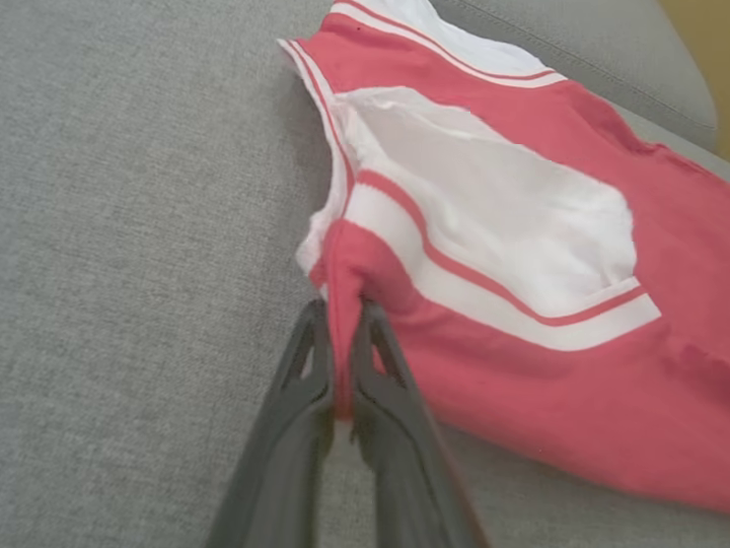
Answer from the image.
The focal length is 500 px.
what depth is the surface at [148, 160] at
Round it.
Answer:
The estimated depth of the surface at [148, 160] from the camera is 17 cm.
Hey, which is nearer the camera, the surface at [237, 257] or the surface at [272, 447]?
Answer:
Weighing the surface at [237, 257] against the surface at [272, 447] for camera distance, the nearer is the surface at [272, 447].
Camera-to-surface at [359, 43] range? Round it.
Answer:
The estimated depth of the surface at [359, 43] from the camera is 26 cm.
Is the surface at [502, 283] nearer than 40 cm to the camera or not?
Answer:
Yes
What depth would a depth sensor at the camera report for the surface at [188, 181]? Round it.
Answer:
The surface at [188, 181] is at a depth of 17 cm.
